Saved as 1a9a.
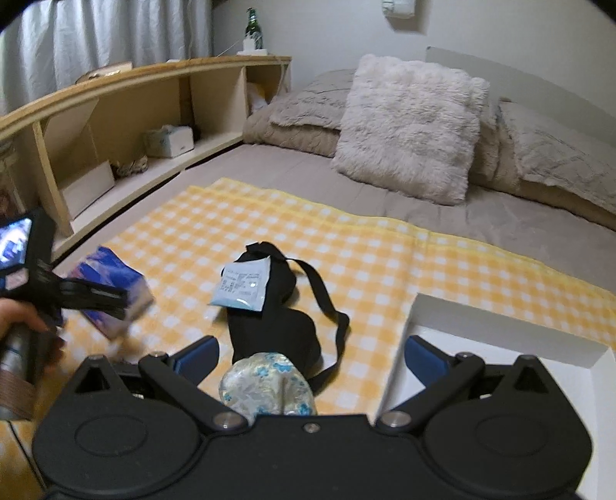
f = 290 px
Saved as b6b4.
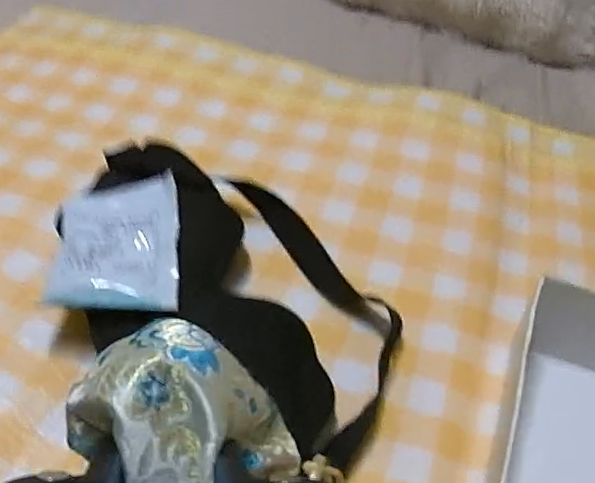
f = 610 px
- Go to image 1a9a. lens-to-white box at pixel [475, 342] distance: 31.6 cm
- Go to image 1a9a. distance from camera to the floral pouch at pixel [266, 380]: 23.0 cm
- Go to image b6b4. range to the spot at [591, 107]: 51.8 cm
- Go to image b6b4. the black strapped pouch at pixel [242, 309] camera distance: 29.8 cm
